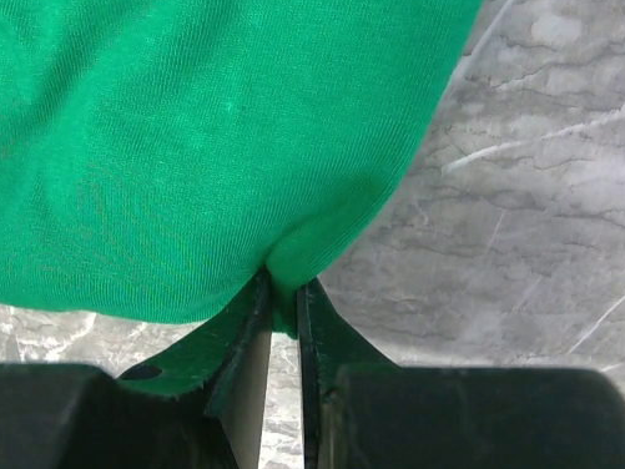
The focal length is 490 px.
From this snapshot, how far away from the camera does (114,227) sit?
15.0cm

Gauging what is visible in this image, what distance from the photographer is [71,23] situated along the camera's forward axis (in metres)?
0.122

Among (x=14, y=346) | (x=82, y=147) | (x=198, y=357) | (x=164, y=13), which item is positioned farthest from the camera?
(x=14, y=346)

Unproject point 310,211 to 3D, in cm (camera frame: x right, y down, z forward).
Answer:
(-0.1, -0.6, 13.7)

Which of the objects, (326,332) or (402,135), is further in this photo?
(402,135)

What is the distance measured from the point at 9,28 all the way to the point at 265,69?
7.0 centimetres

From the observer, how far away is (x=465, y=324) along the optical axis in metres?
0.150

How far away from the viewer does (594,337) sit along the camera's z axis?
0.145 metres

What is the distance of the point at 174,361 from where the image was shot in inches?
3.16

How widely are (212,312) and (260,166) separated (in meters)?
0.051

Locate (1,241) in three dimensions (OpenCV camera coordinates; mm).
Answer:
(-103, 2, 159)

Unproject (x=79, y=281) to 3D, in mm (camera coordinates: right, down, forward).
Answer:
(-78, 16, 162)

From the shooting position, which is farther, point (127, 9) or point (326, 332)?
point (127, 9)

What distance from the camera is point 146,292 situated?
160 mm

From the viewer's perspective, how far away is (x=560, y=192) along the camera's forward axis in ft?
0.412

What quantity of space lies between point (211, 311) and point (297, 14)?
3.73 inches

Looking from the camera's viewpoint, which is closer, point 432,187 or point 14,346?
point 432,187

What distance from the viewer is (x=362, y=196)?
133 mm

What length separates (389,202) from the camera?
134mm

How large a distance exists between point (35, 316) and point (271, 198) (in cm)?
10.8

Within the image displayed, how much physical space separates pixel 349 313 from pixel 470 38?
8.6cm

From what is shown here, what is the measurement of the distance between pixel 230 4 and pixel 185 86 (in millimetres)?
24

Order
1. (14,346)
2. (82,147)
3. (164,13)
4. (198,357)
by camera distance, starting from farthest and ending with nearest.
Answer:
(14,346), (82,147), (164,13), (198,357)
